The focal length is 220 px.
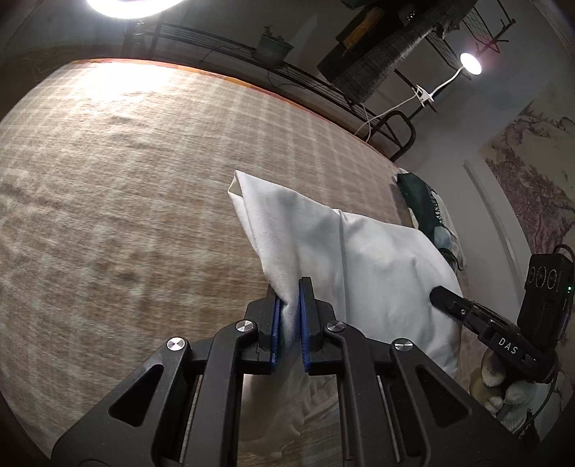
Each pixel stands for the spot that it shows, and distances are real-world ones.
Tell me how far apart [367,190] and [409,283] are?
243mm

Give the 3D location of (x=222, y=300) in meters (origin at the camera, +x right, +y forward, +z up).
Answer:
(-0.053, 0.166, -0.058)

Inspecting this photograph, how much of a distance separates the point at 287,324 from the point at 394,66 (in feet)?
2.943

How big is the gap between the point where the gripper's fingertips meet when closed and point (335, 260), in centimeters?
4.6

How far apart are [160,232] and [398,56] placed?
0.890 m

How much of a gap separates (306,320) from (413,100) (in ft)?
5.834

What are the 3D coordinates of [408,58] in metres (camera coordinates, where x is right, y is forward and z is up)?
(0.777, 0.960, 1.098)

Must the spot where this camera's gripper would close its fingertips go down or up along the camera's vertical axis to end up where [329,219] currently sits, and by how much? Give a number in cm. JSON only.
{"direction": "up", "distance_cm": 4.1}

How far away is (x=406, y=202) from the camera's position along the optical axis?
17.31 inches

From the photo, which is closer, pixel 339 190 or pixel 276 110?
pixel 339 190

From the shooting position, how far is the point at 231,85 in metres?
0.344

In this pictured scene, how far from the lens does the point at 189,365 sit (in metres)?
0.064

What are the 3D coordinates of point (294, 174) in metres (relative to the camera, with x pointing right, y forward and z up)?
(0.008, 0.291, 0.072)

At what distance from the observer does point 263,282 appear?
0.192 metres

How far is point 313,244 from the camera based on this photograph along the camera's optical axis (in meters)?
0.152

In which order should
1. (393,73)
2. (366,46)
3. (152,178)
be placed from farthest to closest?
(393,73) → (366,46) → (152,178)

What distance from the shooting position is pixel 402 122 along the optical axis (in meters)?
1.347

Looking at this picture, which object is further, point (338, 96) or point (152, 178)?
point (338, 96)

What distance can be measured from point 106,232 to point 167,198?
66mm

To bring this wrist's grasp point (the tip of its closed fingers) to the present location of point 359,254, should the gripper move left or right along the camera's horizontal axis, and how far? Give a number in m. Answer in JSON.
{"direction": "right", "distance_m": 0.059}

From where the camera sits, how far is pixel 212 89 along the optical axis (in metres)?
0.306

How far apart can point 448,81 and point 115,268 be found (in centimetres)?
124.0

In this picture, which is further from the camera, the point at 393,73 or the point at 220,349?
the point at 393,73

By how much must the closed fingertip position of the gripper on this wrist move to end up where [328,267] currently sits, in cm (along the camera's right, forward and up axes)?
(2.9, 2.3, 0.7)

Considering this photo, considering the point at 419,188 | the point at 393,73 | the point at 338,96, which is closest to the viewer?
the point at 419,188

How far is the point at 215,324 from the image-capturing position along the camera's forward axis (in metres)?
0.152

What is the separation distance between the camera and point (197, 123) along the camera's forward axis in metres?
0.249
